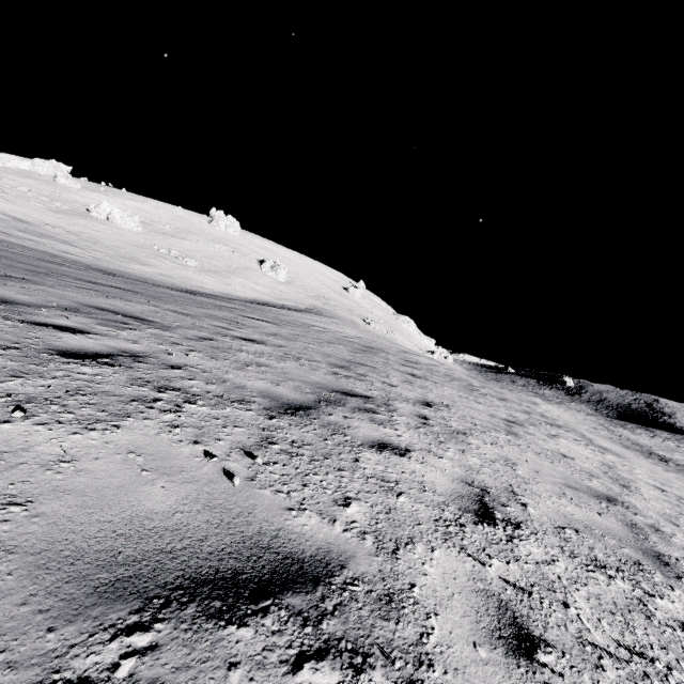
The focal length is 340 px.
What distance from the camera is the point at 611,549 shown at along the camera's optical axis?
3.32m

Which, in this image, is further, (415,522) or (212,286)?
(212,286)

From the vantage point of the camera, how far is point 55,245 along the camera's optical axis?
99.1ft

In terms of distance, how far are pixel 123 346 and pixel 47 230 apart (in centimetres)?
4208

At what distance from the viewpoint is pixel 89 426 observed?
7.35ft

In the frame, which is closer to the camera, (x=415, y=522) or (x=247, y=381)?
(x=415, y=522)

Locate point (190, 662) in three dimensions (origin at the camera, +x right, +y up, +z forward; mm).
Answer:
(-494, -1045, 1116)

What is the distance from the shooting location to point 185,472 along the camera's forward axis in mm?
2092

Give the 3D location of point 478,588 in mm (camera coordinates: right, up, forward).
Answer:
(793, -1433, 1989)

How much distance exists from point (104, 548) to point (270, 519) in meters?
0.79

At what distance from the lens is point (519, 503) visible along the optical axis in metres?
3.58

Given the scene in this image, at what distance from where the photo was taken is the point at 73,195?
55.2 m

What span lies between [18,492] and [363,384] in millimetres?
5596

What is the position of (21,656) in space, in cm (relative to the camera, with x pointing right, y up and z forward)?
(-93, -91, 99)

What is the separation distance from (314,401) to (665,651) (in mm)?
3546

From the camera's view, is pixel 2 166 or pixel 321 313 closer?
pixel 321 313

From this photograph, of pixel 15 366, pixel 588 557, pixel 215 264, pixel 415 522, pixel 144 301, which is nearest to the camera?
pixel 415 522

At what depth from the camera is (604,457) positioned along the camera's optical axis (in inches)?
404

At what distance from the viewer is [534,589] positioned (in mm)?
2193

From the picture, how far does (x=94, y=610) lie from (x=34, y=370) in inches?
94.9

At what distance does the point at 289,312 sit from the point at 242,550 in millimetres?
24670

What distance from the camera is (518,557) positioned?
8.23 feet

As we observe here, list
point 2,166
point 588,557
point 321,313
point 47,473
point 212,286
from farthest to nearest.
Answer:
point 2,166, point 321,313, point 212,286, point 588,557, point 47,473
